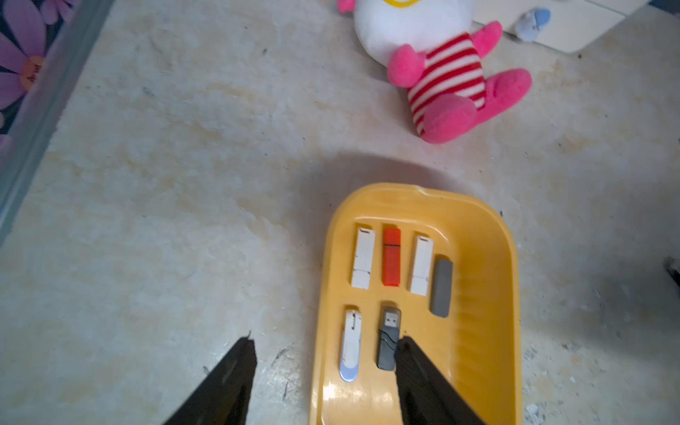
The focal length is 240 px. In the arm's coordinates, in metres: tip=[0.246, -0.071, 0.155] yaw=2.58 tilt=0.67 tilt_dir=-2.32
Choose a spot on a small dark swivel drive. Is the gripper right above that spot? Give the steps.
Small dark swivel drive: pixel (388, 334)
Going straight down, the gripper lands at: (310, 295)
Gap right in the picture ≈ 0.075 m
Gap up in the picture ≈ -0.033 m
Picture right, in the arm's axes = (cos(yaw), sin(yaw)) = (cos(2.58), sin(2.58)) = (-0.846, 0.533)
Picture up, in the arm's axes = (-sin(yaw), cos(yaw)) = (-0.533, -0.846)
Move = gap right × picture right + gap up × picture up = 0.075 × (-0.846, 0.533) + (-0.033) × (-0.533, -0.846) = (-0.046, 0.068) m
Target = tip + move = (0.246, -0.071) + (-0.046, 0.068) = (0.200, -0.003) m
Distance to move = √((-0.046)² + 0.068²) = 0.082 m
Lined up (within 0.02 m)? 0.082 ≥ 0.02, so no
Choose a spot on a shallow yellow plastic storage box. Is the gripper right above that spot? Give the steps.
Shallow yellow plastic storage box: pixel (468, 343)
Going straight down, the gripper lands at: (310, 295)
Gap right in the picture ≈ 0.152 m
Gap up in the picture ≈ -0.041 m
Picture right, in the arm's axes = (cos(yaw), sin(yaw)) = (cos(2.58), sin(2.58)) = (-0.846, 0.533)
Picture up, in the arm's axes = (-sin(yaw), cos(yaw)) = (-0.533, -0.846)
Move = gap right × picture right + gap up × picture up = 0.152 × (-0.846, 0.533) + (-0.041) × (-0.533, -0.846) = (-0.107, 0.116) m
Target = tip + move = (0.246, -0.071) + (-0.107, 0.116) = (0.139, 0.045) m
Distance to move = √((-0.107)² + 0.116²) = 0.158 m
Lined up (within 0.02 m)? 0.158 ≥ 0.02, so no
